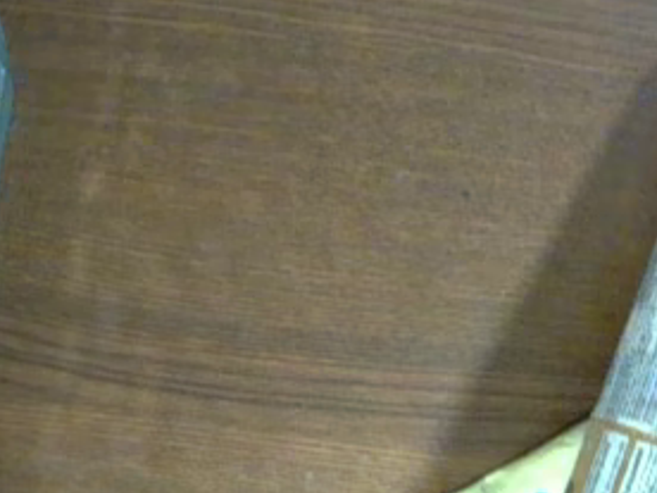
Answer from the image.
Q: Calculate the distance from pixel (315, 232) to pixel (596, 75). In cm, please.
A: about 14.6 centimetres
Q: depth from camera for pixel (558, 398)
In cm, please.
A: about 34.3 centimetres
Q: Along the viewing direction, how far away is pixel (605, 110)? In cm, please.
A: about 35.5 centimetres
